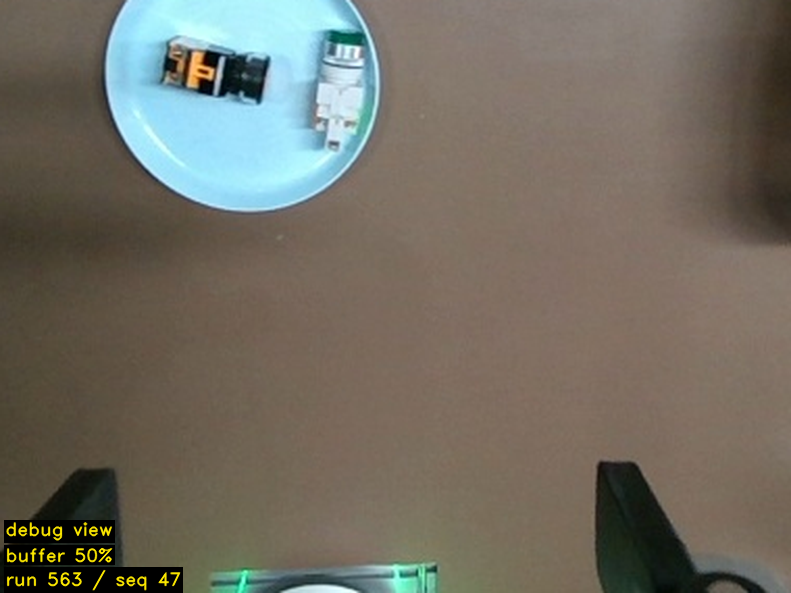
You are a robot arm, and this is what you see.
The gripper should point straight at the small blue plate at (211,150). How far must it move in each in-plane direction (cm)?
14 centimetres to the left and 4 centimetres up.
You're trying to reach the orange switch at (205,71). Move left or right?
Left.
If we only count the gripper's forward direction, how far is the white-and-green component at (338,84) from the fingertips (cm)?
39 centimetres.
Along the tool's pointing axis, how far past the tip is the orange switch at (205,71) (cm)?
38 centimetres.
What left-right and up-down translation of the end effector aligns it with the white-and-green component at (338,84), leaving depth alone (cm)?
4 centimetres to the left and 9 centimetres up.
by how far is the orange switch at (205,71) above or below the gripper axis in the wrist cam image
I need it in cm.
10 centimetres up.
